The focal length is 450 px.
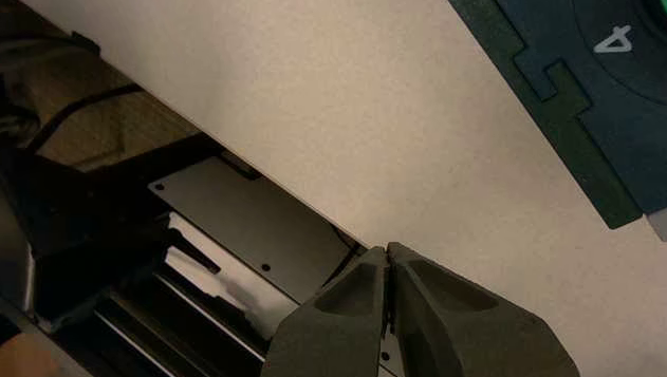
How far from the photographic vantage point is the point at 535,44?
4.97 inches

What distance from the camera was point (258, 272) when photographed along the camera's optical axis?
45.4 centimetres

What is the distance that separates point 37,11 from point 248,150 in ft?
0.69

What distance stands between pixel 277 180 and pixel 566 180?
17.6 centimetres

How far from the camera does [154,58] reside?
1.034ft

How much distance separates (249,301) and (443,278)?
1.284 ft

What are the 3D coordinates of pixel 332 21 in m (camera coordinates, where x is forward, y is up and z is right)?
(0.246, 0.092, 0.000)

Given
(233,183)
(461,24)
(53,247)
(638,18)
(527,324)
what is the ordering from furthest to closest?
(233,183), (53,247), (461,24), (638,18), (527,324)

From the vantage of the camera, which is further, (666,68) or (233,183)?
(233,183)

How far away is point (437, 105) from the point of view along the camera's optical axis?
0.775ft

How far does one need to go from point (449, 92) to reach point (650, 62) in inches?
4.73

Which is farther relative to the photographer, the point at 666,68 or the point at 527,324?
the point at 666,68

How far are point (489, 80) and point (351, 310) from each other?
16.9cm

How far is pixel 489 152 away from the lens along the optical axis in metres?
0.23

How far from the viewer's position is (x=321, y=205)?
29.5cm

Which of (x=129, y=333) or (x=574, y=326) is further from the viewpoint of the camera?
(x=129, y=333)

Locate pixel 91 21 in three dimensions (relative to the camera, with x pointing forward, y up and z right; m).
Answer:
(0.331, 0.121, -0.174)

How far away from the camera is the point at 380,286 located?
0.10m

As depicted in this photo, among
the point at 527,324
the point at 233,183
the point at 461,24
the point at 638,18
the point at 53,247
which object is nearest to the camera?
the point at 527,324

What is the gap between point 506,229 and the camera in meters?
0.24

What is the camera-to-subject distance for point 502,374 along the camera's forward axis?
7.0 cm

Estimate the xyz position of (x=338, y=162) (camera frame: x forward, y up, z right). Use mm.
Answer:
(276, 16, 4)

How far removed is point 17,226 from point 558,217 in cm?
29.6
